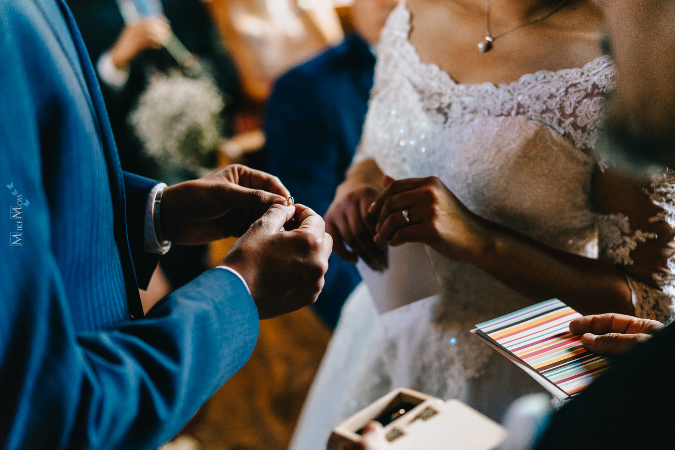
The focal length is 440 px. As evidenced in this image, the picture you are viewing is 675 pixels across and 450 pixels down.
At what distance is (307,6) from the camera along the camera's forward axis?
2133 mm

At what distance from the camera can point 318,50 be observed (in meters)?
2.16

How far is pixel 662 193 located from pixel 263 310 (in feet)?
1.67

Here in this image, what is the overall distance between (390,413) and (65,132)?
1.47ft

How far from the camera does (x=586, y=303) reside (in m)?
0.59

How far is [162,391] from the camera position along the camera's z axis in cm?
38

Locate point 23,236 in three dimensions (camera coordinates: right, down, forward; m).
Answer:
(-0.24, 0.01, 0.33)

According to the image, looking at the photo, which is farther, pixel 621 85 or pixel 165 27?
pixel 165 27

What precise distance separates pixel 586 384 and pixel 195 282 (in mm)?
411

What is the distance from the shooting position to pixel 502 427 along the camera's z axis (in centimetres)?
46

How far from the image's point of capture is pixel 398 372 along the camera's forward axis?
2.71ft

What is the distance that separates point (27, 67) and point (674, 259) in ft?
2.39

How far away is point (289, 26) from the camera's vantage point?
218 centimetres

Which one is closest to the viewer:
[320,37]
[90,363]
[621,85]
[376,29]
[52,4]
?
[90,363]

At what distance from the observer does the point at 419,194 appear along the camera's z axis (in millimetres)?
667

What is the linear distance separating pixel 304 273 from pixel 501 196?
1.41 feet

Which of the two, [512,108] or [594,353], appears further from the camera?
[512,108]

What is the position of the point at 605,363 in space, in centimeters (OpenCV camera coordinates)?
(28, 15, 47)

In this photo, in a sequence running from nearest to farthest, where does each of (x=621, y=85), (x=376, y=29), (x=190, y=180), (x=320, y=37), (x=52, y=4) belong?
(x=52, y=4) < (x=621, y=85) < (x=190, y=180) < (x=376, y=29) < (x=320, y=37)

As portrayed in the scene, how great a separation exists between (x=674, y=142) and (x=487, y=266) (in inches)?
12.2

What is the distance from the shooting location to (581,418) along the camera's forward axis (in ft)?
0.95

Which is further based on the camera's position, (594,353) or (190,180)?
(190,180)

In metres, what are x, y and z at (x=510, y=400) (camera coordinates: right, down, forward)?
(0.21, 0.21, 0.54)
